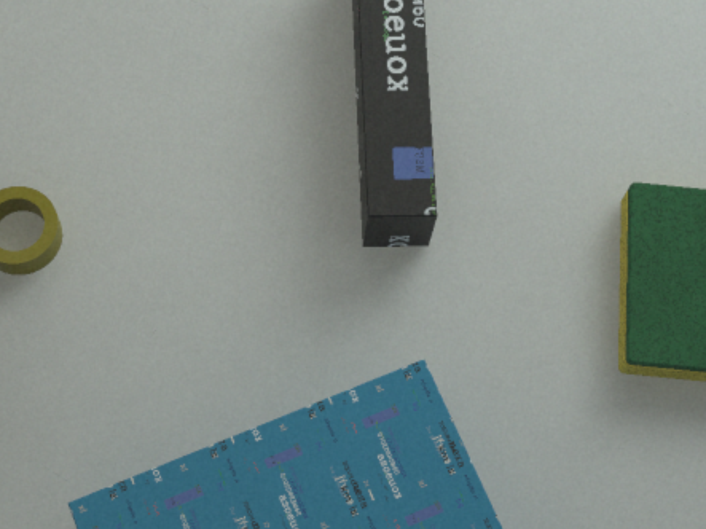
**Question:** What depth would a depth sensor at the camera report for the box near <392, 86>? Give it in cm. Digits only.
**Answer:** 79.0

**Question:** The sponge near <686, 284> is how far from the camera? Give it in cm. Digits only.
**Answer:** 78.3

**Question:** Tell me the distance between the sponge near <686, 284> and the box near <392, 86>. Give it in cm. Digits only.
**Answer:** 19.9

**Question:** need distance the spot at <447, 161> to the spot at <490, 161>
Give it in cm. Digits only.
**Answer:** 2.6

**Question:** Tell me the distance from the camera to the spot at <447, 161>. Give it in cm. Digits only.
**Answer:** 82.9

